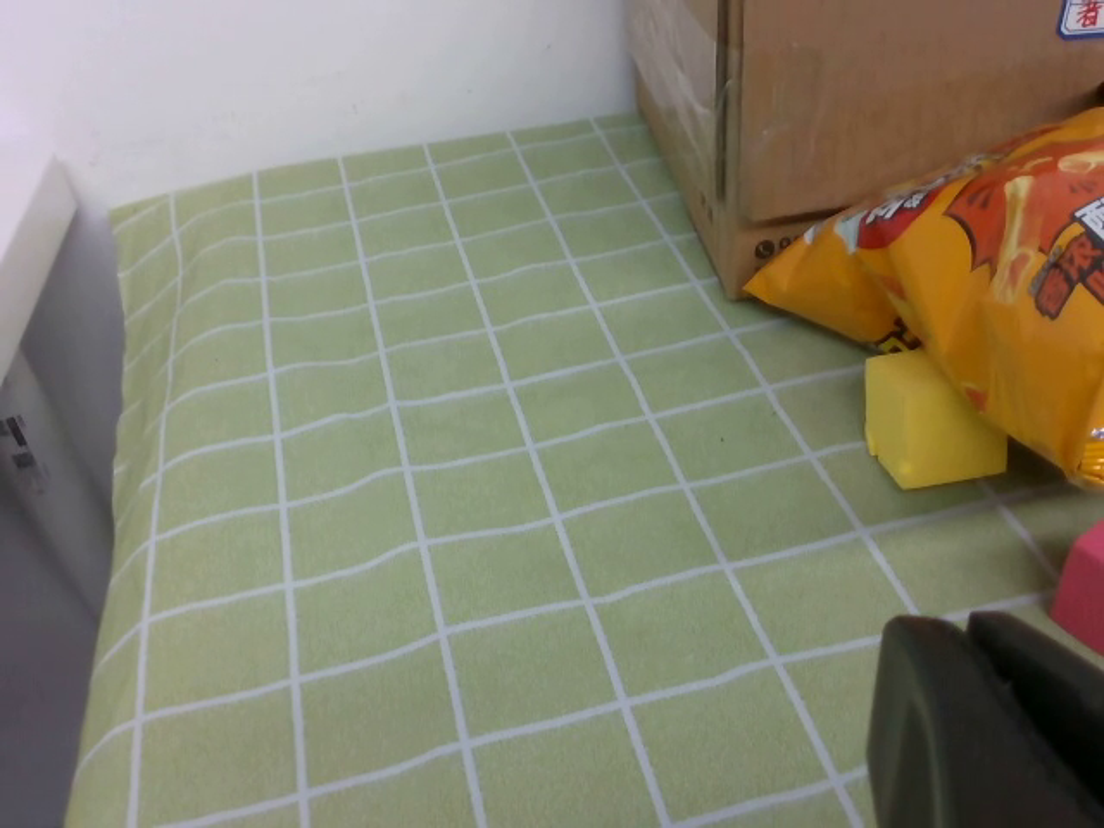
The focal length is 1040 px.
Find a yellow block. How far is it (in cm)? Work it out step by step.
Location: (925, 432)
Edge pixels: (924, 353), (943, 484)
Size in the image = sqrt((943 - 924)^2 + (484 - 353)^2) = 132 px
True size: about 4.6 cm
Distance = focal length * true size / size in the image = 1040 * 4.6 / 132 = 36.2 cm
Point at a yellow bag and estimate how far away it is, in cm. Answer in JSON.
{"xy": [975, 266], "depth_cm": 30.9}
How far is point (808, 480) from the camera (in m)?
0.381
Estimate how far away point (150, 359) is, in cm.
51.5
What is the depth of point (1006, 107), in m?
0.406
